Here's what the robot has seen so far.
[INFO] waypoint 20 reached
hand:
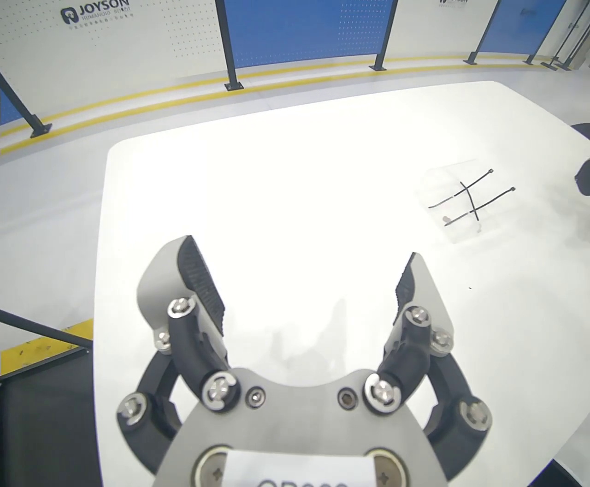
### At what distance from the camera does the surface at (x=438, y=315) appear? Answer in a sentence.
The camera sees the surface at (x=438, y=315) at a depth of 9 cm.

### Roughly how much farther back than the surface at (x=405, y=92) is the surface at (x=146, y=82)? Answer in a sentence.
The extra depth of the surface at (x=146, y=82) over the surface at (x=405, y=92) is 112 cm.

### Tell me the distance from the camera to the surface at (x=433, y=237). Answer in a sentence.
The surface at (x=433, y=237) lies at roughly 27 cm from the camera.

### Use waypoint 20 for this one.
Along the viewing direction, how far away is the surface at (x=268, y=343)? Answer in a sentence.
The range from the camera to the surface at (x=268, y=343) is 19 cm.

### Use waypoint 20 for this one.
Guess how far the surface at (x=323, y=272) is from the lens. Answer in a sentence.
From the lens, the surface at (x=323, y=272) is about 23 cm away.

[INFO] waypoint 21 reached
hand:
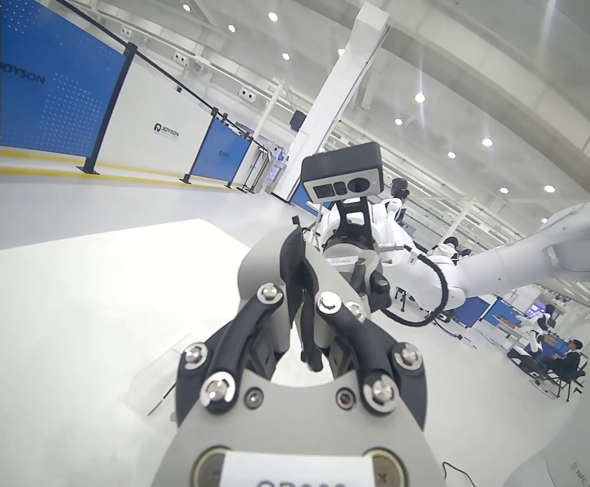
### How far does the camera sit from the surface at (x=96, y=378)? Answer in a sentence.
The surface at (x=96, y=378) lies at roughly 23 cm from the camera.

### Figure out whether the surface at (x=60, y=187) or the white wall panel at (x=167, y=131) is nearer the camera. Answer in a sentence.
Comparing the white wall panel at (x=167, y=131) and the surface at (x=60, y=187), the smaller distance from the camera belongs to the surface at (x=60, y=187).

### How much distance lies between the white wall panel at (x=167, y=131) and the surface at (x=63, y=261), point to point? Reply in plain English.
Straight-line distance, the white wall panel at (x=167, y=131) to the surface at (x=63, y=261): 300 cm.

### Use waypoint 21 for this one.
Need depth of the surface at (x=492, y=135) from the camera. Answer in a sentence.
The distance from the camera to the surface at (x=492, y=135) is 402 cm.

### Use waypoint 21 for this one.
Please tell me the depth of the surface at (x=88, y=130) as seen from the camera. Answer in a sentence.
The camera depth at the surface at (x=88, y=130) is 183 cm.

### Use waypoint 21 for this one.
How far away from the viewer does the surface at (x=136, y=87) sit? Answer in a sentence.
The estimated depth of the surface at (x=136, y=87) from the camera is 204 cm.

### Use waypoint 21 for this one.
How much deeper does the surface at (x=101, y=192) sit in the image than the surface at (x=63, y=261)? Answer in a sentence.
The distance from the camera to the surface at (x=101, y=192) exceeds that to the surface at (x=63, y=261) by 153 cm.

